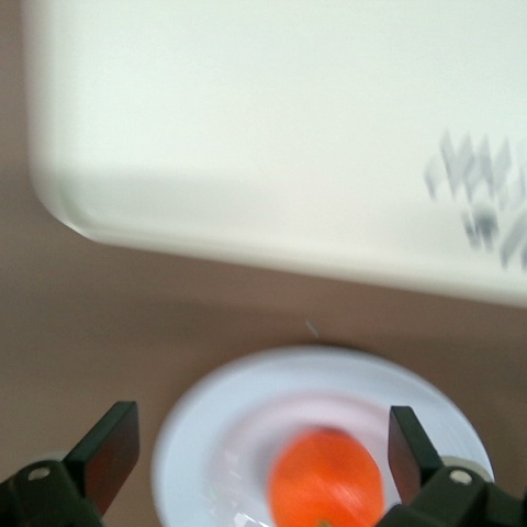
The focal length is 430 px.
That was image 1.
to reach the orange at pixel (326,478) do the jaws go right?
yes
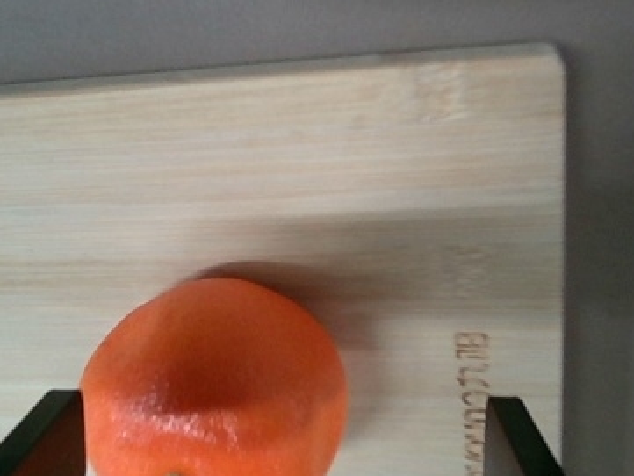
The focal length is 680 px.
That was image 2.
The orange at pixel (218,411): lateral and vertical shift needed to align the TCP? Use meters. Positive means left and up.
[0.017, 0.003]
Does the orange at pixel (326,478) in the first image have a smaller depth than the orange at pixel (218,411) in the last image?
no
